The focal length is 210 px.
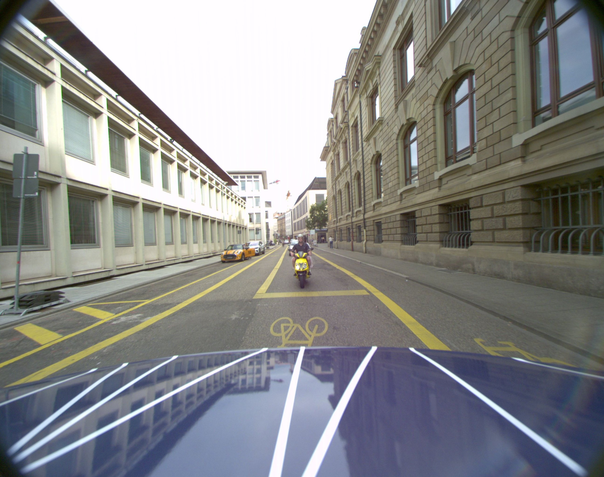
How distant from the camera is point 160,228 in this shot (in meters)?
13.6

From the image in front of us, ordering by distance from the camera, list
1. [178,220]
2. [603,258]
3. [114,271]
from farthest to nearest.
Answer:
[178,220]
[114,271]
[603,258]

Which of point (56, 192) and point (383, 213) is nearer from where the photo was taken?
point (56, 192)

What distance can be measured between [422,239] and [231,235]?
24.5 metres

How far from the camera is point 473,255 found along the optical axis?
23.7 ft

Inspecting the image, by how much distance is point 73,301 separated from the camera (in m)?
6.64

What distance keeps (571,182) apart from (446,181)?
3.87 meters

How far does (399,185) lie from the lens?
1238cm

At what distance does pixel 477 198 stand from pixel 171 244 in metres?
17.3

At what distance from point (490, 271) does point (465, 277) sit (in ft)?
2.95

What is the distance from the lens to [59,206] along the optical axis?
304 inches

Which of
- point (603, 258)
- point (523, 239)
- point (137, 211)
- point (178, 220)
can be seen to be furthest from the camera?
point (178, 220)

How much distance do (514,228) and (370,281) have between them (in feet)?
14.3

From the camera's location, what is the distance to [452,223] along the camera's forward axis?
888 cm

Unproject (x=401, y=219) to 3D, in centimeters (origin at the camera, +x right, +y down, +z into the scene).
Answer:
(564, -123, 1216)

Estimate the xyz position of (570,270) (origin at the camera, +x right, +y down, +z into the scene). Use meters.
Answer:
(5.89, 0.65, 4.68)

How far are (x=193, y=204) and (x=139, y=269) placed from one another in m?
8.70

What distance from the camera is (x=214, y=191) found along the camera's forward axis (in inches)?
916

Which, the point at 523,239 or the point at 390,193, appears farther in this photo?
the point at 390,193

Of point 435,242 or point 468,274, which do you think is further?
point 435,242

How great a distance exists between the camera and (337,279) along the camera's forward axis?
8540 millimetres

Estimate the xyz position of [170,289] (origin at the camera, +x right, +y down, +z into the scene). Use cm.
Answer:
(-499, 183, 800)

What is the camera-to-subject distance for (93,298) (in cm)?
691
